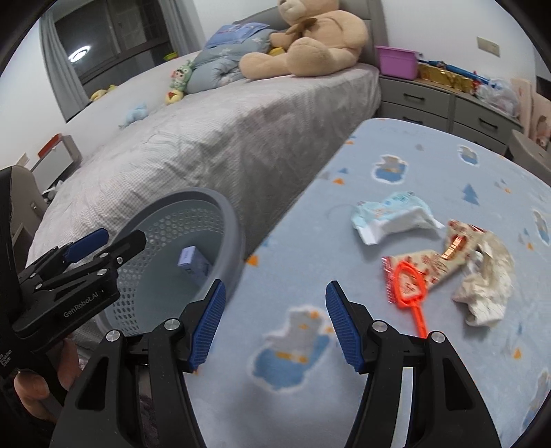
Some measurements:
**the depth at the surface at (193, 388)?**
around 0.150 metres

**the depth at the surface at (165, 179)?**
around 0.411 metres

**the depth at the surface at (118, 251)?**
around 0.125 metres

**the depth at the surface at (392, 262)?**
around 0.188 metres

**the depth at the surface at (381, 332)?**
around 0.069 metres

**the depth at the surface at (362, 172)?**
around 0.303 metres

